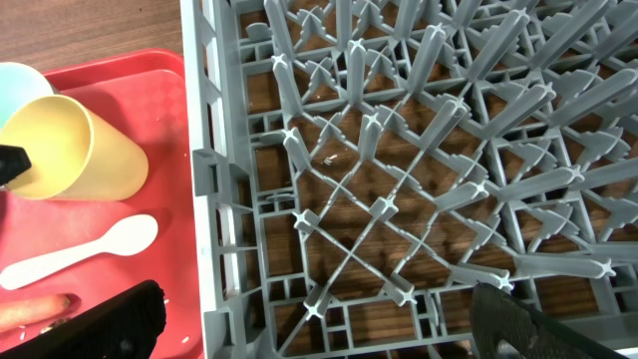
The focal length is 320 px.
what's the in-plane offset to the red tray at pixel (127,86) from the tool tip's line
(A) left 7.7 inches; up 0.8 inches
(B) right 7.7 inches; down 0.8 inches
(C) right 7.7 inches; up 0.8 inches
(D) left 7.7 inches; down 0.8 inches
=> A
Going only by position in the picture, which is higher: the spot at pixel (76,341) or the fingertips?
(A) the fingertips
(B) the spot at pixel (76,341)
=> A
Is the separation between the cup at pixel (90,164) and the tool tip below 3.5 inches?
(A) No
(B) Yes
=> A
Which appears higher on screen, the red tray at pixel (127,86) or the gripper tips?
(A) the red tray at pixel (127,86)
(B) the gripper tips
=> A
